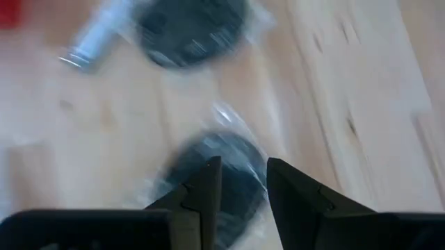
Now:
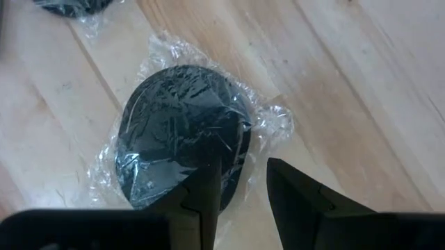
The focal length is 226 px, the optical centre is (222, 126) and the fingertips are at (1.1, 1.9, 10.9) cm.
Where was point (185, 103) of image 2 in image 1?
[225, 160]
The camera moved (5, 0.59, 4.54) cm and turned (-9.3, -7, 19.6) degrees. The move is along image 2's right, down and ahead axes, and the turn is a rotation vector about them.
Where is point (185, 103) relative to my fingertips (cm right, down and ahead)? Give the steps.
Same point in image 1: (225, 160)
Lens distortion: small
Corrected for the turn = (225, 160) rotated by (9.3, 7, -19.6) degrees = (257, 116)
Disparity in x = 257 - 185 = 72 px
Pixels from centre = 257 - 222 = 35 px
Depth = (focal length * move right - pixels from centre * move ahead) / disparity = (226 * 5 - 35 * 4.54) / 72 = (1130 - 158.9) / 72 = 971.1 / 72 = 13.5 cm
Right of the camera = (x - centre x) * depth / focal length = (185 - 222) * 13.5 / 226 = -2.2 cm
Down from the camera = (y - centre y) * depth / focal length = (103 - 126) * 13.5 / 226 = -1.4 cm
Offset = (right, down, depth) - fingertips = (-2.2, -1.4, 13.5) - (1.1, 1.9, 10.9) = (-3.3, -3.3, 2.6) cm
Is that point where the fingertips would close? no
